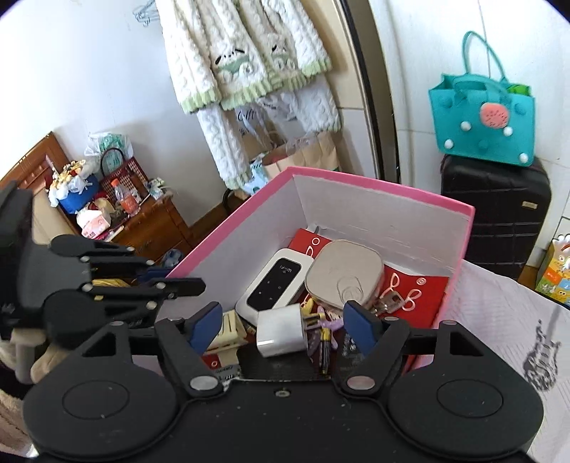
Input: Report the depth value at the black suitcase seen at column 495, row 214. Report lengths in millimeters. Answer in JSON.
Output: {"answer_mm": 557}
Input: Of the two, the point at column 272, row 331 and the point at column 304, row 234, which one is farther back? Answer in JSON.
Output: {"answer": "point at column 304, row 234"}
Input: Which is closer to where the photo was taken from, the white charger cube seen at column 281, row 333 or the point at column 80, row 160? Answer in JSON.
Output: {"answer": "white charger cube seen at column 281, row 333"}
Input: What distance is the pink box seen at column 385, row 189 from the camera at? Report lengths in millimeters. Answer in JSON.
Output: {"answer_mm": 223}
